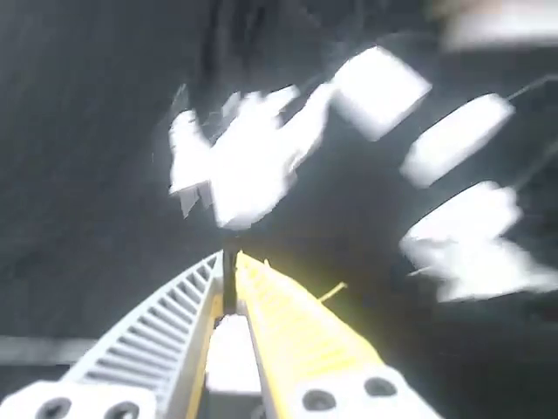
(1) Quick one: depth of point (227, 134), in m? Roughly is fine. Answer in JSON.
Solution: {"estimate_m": 0.25}
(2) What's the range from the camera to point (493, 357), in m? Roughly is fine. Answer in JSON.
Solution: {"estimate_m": 0.20}
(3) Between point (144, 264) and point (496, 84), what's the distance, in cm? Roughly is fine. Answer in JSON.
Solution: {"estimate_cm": 27}
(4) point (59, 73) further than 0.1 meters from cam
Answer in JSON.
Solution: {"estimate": true}
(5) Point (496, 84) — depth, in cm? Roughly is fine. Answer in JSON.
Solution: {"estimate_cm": 28}
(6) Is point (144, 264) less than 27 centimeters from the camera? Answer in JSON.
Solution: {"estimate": true}
